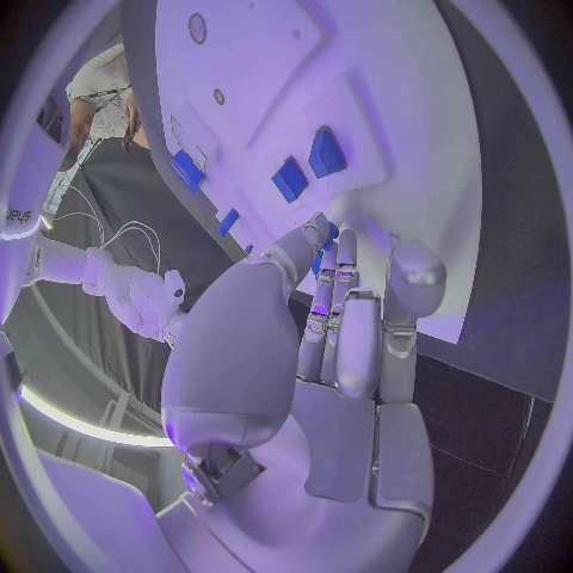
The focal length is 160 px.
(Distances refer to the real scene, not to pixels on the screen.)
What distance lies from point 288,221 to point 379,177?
0.407 ft

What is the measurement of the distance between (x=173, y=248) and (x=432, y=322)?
126.4cm

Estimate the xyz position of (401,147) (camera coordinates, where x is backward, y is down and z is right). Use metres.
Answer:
(-0.060, -0.058, 0.058)

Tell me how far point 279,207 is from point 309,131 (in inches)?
3.67

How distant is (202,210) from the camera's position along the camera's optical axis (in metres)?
0.490

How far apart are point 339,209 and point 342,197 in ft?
0.035

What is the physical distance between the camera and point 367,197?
0.099 meters

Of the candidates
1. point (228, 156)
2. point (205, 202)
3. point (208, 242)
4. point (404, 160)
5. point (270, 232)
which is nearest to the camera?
point (404, 160)

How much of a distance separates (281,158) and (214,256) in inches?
41.04

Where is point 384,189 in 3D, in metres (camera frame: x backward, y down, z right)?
(-0.085, -0.050, 0.060)

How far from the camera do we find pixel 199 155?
0.527 ft

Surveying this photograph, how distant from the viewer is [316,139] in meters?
0.079

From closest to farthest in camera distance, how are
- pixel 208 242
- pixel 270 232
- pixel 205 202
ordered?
pixel 270 232 → pixel 205 202 → pixel 208 242

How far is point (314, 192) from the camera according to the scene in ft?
0.390

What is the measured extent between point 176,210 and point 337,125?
1.145 metres

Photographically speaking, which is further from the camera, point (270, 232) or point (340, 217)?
point (270, 232)

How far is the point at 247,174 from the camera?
0.553ft

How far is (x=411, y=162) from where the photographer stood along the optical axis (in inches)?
2.46

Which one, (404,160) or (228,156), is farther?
(228,156)

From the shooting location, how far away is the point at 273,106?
0.083 meters

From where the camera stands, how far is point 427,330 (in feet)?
0.463

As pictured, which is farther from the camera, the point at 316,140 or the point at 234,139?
the point at 234,139

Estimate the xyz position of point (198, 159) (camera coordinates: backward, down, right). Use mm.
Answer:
(-171, -137, -121)
